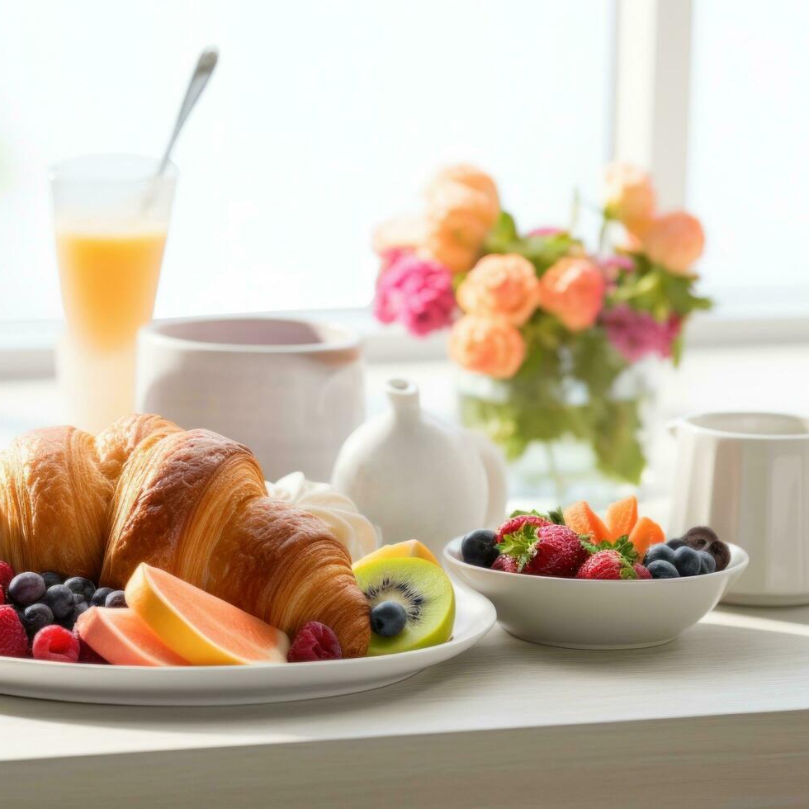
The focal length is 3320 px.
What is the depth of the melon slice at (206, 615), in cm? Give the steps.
Opposite edges: (127, 582), (285, 661)
Physical size ≈ 6.5 cm
Size in pixels = √((285 − 127)² + (661 − 582)²) = 177 px
Depth = focal length × physical size ÷ size in pixels = 3320 × 6.5 ÷ 177 = 121.9 cm
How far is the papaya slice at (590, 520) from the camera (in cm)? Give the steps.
Opposite edges: (574, 503), (614, 541)
Physical size ≈ 2.2 cm
Size in pixels = √((614 − 574)² + (541 − 503)²) = 55 px
Depth = focal length × physical size ÷ size in pixels = 3320 × 2.2 ÷ 55 = 132.8 cm
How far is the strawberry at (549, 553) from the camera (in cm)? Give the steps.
Opposite edges: (497, 546), (588, 552)
Physical size ≈ 3.5 cm
Size in pixels = √((588 − 497)² + (552 − 546)²) = 91 px
Depth = focal length × physical size ÷ size in pixels = 3320 × 3.5 ÷ 91 = 127.7 cm
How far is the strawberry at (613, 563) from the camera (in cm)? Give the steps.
Opposite edges: (576, 574), (650, 574)
Physical size ≈ 2.9 cm
Size in pixels = 650 − 576 = 74 px
Depth = focal length × physical size ÷ size in pixels = 3320 × 2.9 ÷ 74 = 130.1 cm
